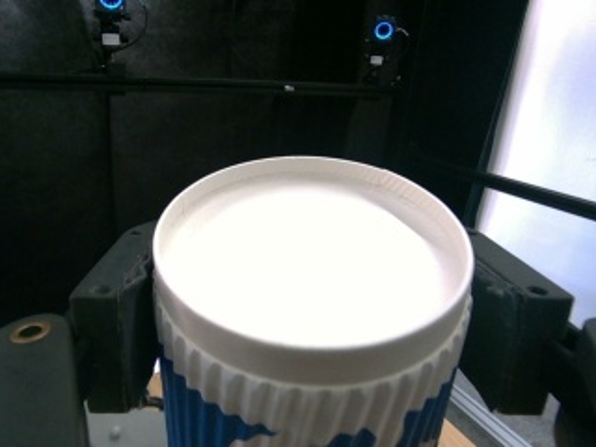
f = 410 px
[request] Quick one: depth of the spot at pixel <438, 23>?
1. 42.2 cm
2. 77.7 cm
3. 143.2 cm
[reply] 3
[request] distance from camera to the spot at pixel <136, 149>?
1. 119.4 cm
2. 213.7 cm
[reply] 1
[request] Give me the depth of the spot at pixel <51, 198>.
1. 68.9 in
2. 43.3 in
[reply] 2
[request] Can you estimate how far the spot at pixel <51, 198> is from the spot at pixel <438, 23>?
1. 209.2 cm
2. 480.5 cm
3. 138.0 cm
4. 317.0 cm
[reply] 3
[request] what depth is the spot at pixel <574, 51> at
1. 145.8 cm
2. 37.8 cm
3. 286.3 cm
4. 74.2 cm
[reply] 1
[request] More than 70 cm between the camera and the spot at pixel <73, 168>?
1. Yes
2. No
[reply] 1
